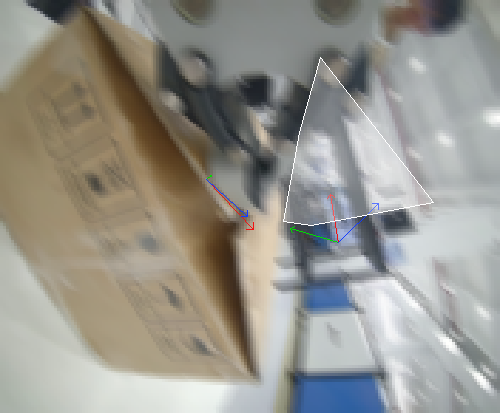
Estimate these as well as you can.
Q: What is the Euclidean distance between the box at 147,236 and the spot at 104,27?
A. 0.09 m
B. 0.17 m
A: A. 0.09 m
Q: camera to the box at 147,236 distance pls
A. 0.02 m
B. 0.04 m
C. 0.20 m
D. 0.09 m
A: D. 0.09 m
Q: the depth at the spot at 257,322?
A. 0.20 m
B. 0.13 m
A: B. 0.13 m
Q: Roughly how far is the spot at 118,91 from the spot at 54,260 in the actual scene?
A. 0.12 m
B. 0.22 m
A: A. 0.12 m
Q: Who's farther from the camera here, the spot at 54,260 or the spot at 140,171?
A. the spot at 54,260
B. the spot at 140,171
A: A. the spot at 54,260
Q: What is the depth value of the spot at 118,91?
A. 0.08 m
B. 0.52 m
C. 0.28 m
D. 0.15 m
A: A. 0.08 m
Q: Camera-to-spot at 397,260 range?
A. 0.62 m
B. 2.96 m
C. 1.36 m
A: B. 2.96 m
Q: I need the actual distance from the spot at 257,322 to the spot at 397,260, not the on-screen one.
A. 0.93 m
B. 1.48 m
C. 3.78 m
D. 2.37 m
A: C. 3.78 m
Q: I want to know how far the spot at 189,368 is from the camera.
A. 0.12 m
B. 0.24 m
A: A. 0.12 m
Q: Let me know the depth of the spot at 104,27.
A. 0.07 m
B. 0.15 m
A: A. 0.07 m
